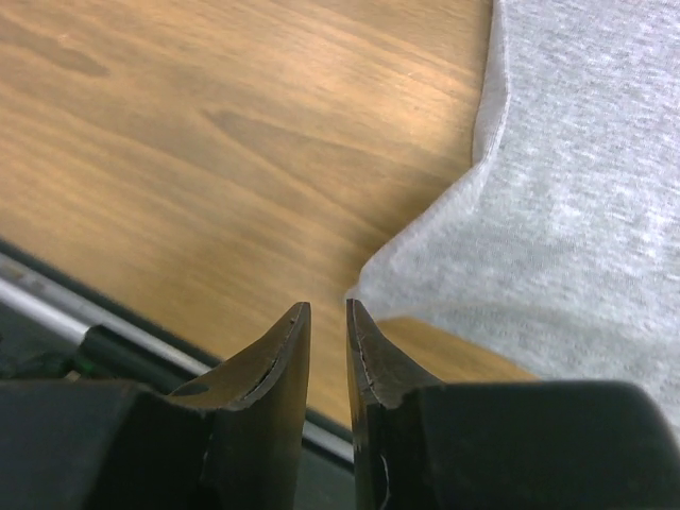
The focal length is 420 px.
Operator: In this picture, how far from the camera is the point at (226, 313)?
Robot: 20.8 cm
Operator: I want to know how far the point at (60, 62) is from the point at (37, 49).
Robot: 1.2 cm
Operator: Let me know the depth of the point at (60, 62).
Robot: 19.6 cm
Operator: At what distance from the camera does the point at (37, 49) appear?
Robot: 19.6 cm
